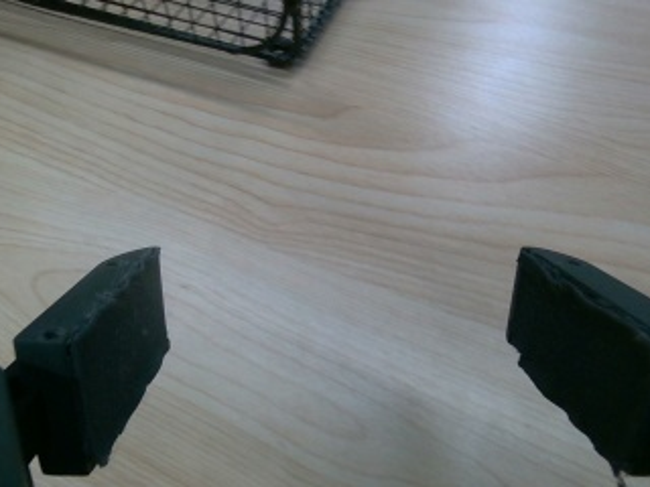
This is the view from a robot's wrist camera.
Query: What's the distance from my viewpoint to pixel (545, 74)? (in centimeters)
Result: The camera is 22.1 centimeters from pixel (545, 74).
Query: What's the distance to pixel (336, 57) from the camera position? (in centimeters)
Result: The camera is 22.3 centimeters from pixel (336, 57).
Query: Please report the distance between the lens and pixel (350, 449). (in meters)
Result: It's 0.129 meters away.
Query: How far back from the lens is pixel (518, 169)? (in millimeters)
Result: I'd say 188 millimeters.
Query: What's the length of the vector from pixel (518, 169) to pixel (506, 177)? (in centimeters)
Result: Somewhere around 0.7 centimeters.
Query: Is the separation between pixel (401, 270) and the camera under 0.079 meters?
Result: nope
